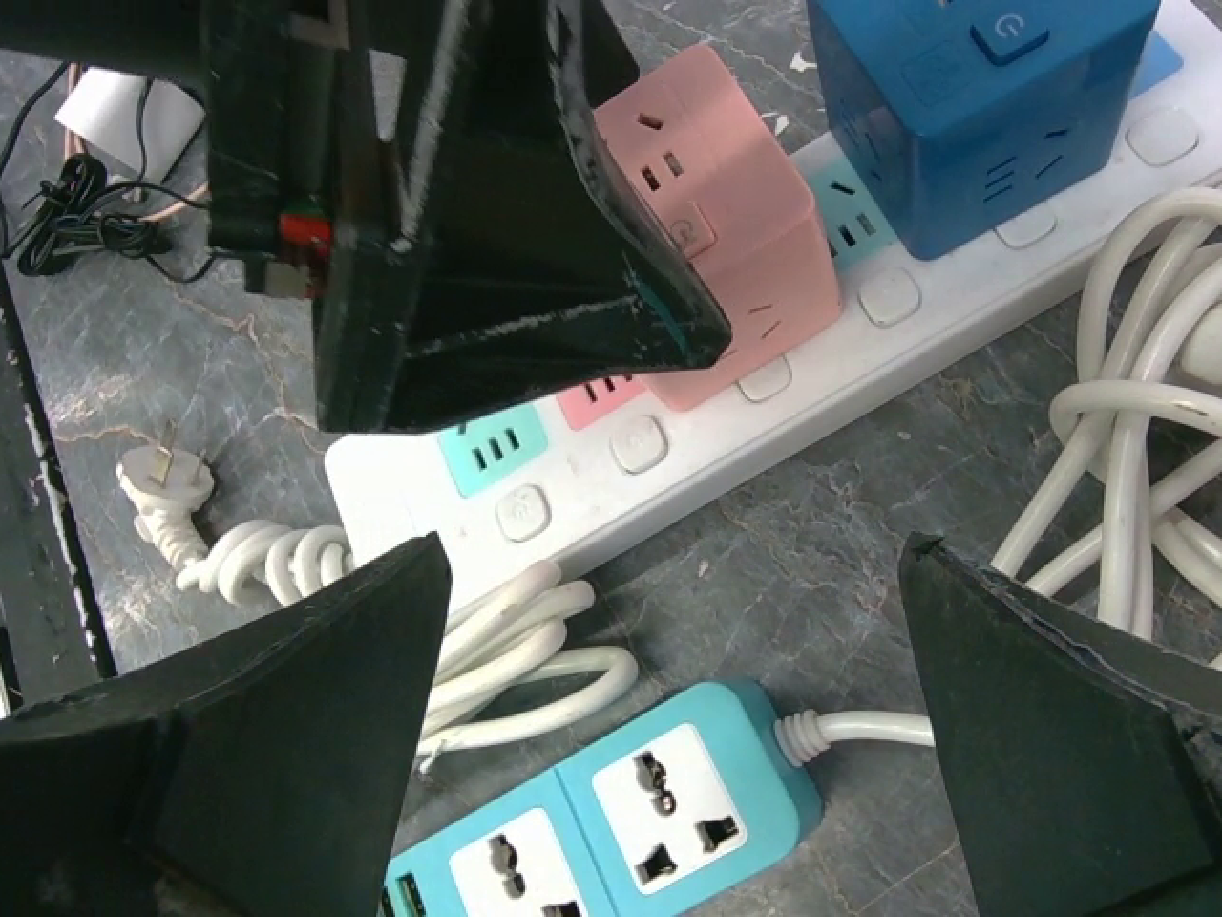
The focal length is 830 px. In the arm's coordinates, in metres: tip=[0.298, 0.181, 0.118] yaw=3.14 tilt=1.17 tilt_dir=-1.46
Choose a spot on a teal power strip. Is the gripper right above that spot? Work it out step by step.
Teal power strip: at (602, 822)
Spot straight below the gripper: (775, 607)
Gap right in the image ~ -0.044 m
Gap up in the image ~ -0.059 m
Image right, in the arm's axes = (cos(yaw), sin(yaw)) = (cos(3.14), sin(3.14)) = (-1.000, 0.002)
Image up, in the arm's axes = (-sin(yaw), cos(yaw)) = (-0.002, -1.000)
Move = gap right * image right + gap up * image up = -0.044 * (-1.000, 0.002) + (-0.059) * (-0.002, -1.000) = (0.044, 0.059) m
Target = tip + move = (0.298, 0.181) + (0.044, 0.059) = (0.342, 0.240) m
Distance to move = sqrt(0.044**2 + 0.059**2) = 0.074 m
Lined up (within 0.02 m)? 0.074 >= 0.02, so no
